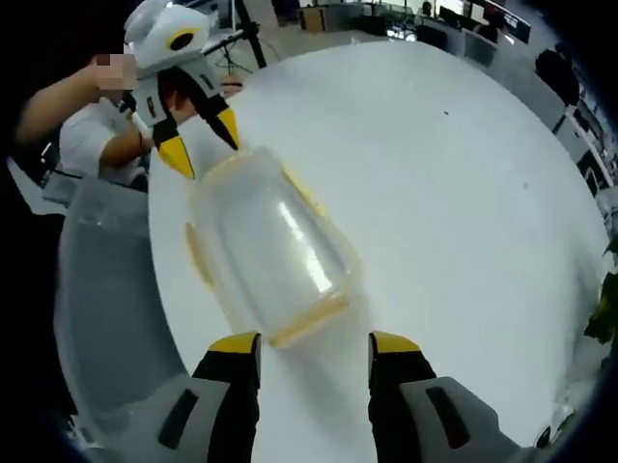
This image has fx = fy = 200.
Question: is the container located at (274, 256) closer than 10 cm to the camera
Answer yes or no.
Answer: no

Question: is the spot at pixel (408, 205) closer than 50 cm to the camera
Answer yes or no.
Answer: yes

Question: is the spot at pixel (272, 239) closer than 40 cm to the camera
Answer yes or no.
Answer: yes

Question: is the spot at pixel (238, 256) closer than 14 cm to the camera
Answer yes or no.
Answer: no

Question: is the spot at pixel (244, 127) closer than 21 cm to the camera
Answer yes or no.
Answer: no

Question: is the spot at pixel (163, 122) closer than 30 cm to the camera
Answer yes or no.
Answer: yes

